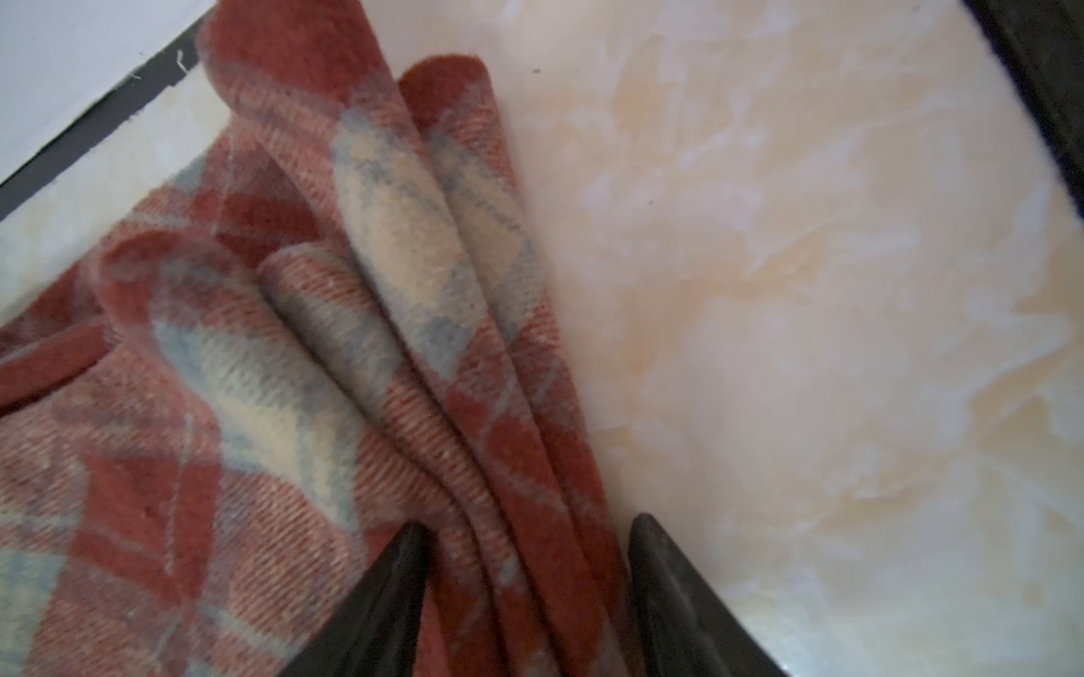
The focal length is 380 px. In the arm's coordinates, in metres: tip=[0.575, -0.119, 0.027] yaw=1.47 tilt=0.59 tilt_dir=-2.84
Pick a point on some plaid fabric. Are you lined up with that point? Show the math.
Plaid fabric: at (284, 377)
Where the gripper would land: (533, 546)
Gap right in the image ~ -0.052 m
Gap up in the image ~ 0.039 m
Image right, in the arm's axes = (cos(yaw), sin(yaw)) = (cos(1.47), sin(1.47)) = (0.101, 0.995)
Image up, in the arm's axes = (-sin(yaw), cos(yaw)) = (-0.995, 0.101)
Move = gap right * image right + gap up * image up = -0.052 * (0.101, 0.995) + 0.039 * (-0.995, 0.101) = (-0.044, -0.048) m
Target = tip + move = (0.575, -0.119) + (-0.044, -0.048) = (0.531, -0.167) m
Length of the move = sqrt((-0.044)**2 + (-0.048)**2) = 0.065 m
Lined up (within 0.02 m)? 0.065 >= 0.02, so no
